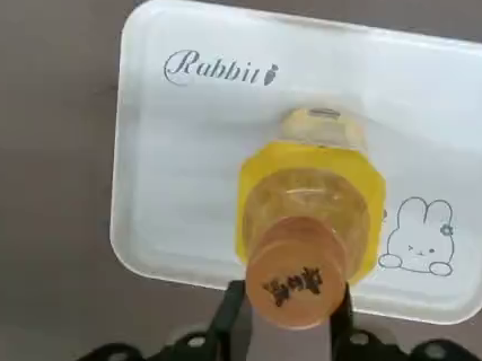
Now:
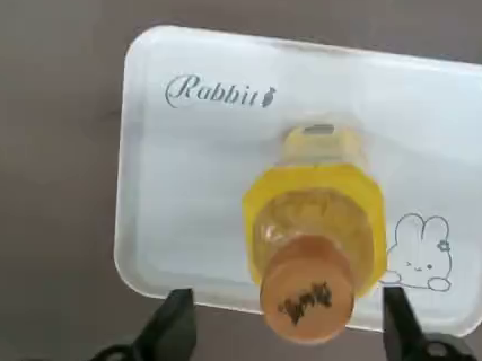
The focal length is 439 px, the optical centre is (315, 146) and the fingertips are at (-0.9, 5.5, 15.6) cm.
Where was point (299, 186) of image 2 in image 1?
[294, 166]
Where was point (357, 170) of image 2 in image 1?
[357, 154]
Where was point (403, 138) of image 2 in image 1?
[407, 121]
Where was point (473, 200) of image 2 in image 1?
[476, 187]
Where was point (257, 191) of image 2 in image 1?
[251, 169]
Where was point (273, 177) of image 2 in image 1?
[267, 156]
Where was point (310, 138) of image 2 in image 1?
[310, 120]
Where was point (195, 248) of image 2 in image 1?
[194, 230]
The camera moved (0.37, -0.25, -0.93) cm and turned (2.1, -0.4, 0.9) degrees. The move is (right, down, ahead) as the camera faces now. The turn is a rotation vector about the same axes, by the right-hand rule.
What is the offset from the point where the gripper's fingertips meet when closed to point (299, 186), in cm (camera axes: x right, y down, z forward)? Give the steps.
Same point in image 1: (294, 166)
Lens distortion: small
Without the rotation = (294, 166) rotated by (-2.1, 0.4, -0.9) degrees = (297, 182)
Disparity in y = 182 − 186 = -4 px, too small to triangulate
Depth ≈ 18.4 cm
Right of the camera = (x − centre x) × depth ÷ focal length = (299 − 315) × 18.4 ÷ 439 = -0.7 cm
Down from the camera = (y − centre y) × depth ÷ focal length = (186 − 146) × 18.4 ÷ 439 = 1.7 cm
From the fingertips = (right, down, depth) − fingertips = (-0.7, 1.7, 18.4) − (-0.9, 5.5, 15.6) = (0.2, -3.8, 2.8) cm
Between the fingers? no
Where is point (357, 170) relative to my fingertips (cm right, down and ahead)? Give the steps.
Same point in image 1: (357, 154)
Lens distortion: small
Without the rotation = (357, 154) rotated by (-2.1, 0.4, -0.9) degrees = (360, 169)
Disparity in x = 360 − 357 = 3 px, too small to triangulate
Depth ≈ 21.9 cm
Right of the camera = (x − centre x) × depth ÷ focal length = (357 − 315) × 21.9 ÷ 439 = 2.1 cm
Down from the camera = (y − centre y) × depth ÷ focal length = (170 − 146) × 21.9 ÷ 439 = 1.2 cm
From the fingertips = (right, down, depth) − fingertips = (2.1, 1.2, 21.9) − (-0.9, 5.5, 15.6) = (3.0, -4.3, 6.3) cm
Between the fingers? no
